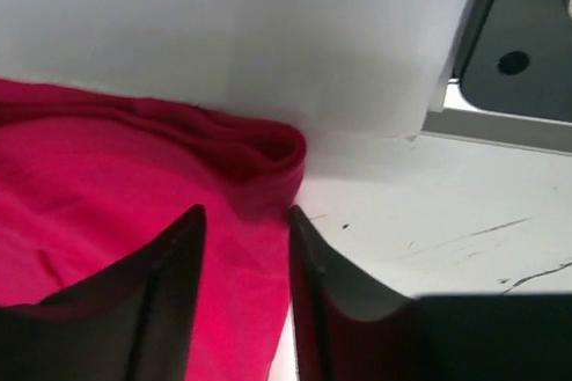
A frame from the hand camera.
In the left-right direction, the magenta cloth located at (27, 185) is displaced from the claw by 8 centimeters to the left.
